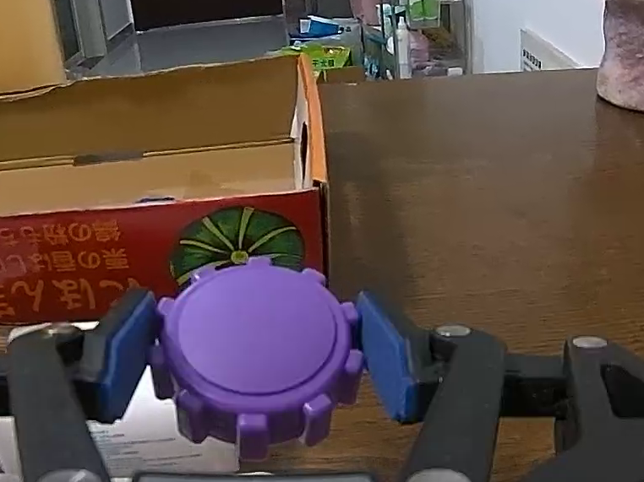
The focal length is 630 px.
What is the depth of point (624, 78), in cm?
46.9
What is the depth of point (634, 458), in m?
0.054
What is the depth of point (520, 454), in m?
0.194
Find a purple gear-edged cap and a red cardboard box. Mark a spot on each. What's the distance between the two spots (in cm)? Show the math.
Purple gear-edged cap: pixel (257, 358), depth ~ 12.6 cm
Red cardboard box: pixel (111, 186), depth ~ 45.0 cm
Gap in the image plane ~ 10.8 cm
Depth gap = 45.0 - 12.6 = 32.4 cm
Total distance = sqrt(gap in the image plane**2 + depth gap**2) = sqrt(10.8**2 + 32.4**2) = 34.2 cm
